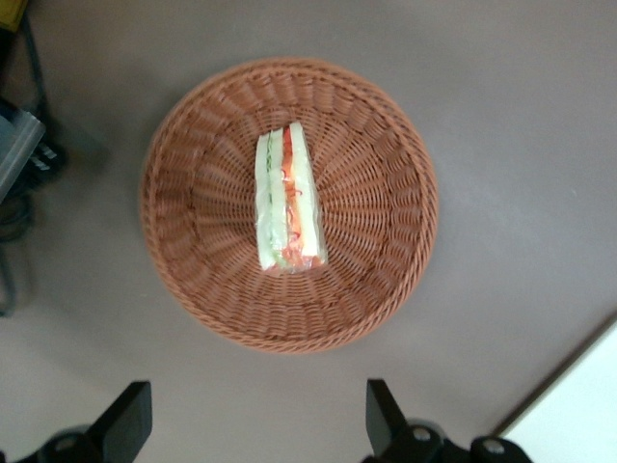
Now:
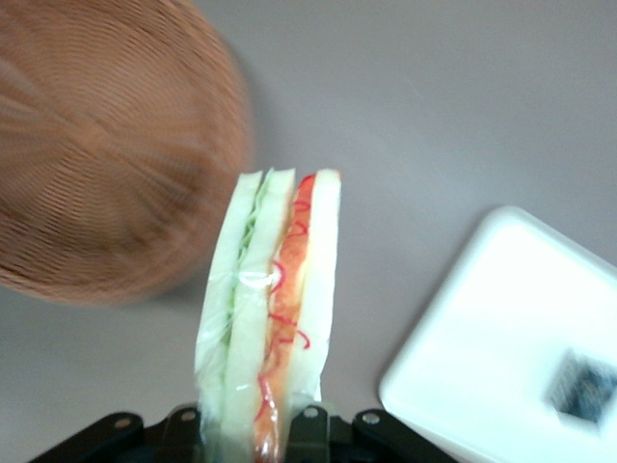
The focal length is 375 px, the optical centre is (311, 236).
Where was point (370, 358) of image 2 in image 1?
[489, 420]
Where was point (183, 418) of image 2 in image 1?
on the gripper
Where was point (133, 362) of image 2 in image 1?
[287, 395]
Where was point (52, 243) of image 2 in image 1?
[247, 297]
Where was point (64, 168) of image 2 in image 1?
hidden
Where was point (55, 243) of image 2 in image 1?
[249, 297]
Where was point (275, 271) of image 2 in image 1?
moved
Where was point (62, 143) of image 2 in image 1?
hidden
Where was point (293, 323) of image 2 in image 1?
moved
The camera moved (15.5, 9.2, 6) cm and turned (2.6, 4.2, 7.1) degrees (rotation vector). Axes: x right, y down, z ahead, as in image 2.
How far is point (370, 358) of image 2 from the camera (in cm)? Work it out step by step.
Match in image 1: (489, 420)
Lens distortion: small
With the camera's turn undone = (489, 420) rotated by (-2.6, -4.2, -7.1) degrees = (482, 413)
Parallax in x = 482 - 370 = 112 px
Pixels from centre = 482 - 311 = 171 px
Depth = (focal length * move right - pixels from centre * move ahead) / parallax = (375 * 15.5 - 171 * 6) / 112 = (5812.5 - 1026) / 112 = 4786.5 / 112 = 42.7 cm
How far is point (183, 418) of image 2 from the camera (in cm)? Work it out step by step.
Match in image 1: it moves with the camera, so can't triangulate
Depth ≈ 11.0 cm
